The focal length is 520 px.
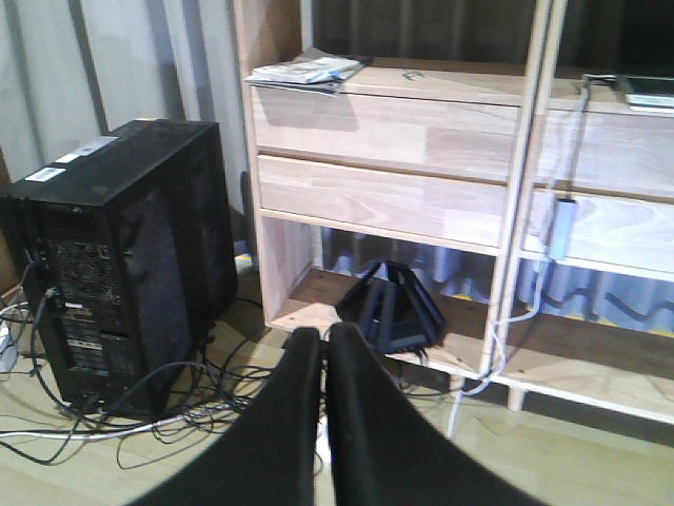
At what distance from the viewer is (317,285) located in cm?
158.9

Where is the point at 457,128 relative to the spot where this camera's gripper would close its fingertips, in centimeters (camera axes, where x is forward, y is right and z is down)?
(88.2, 25.1, -22.7)

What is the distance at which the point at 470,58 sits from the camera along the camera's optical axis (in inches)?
50.34

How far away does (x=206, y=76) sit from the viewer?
1592 mm

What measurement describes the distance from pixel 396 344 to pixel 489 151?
1.780 feet

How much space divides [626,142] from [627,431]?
2.422ft

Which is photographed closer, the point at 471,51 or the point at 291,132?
the point at 291,132

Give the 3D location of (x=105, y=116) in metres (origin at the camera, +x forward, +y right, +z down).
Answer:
(1.770, -0.745, -0.386)

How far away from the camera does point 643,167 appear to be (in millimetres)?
922

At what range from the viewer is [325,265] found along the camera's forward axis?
5.609 feet

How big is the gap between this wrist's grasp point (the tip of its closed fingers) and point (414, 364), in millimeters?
1388

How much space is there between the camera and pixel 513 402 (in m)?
1.299

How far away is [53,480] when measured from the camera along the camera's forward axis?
1149mm

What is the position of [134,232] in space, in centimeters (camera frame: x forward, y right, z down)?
(110.3, -40.5, 0.4)

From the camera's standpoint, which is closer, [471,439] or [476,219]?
[476,219]

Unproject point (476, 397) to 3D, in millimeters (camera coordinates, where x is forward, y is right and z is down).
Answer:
(1338, 382, 426)

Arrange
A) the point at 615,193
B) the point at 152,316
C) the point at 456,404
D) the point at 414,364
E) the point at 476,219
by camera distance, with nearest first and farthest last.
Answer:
the point at 615,193 < the point at 476,219 < the point at 152,316 < the point at 456,404 < the point at 414,364

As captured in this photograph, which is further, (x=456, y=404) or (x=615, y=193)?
(x=456, y=404)

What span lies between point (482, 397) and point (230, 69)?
1.144 m

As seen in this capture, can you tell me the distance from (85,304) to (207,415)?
0.408m

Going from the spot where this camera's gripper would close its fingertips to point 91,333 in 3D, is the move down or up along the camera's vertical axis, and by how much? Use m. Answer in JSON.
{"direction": "down", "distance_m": 0.201}

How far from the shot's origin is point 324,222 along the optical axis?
120.8 cm

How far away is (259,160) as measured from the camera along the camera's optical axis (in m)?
1.197

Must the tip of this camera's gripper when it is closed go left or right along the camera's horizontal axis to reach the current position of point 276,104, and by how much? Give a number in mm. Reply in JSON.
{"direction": "left", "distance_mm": 107}

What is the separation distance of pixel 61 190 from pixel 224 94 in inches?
25.73

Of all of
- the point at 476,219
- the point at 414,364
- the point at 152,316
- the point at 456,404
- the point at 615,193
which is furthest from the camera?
the point at 414,364

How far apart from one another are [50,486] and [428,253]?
42.25 inches
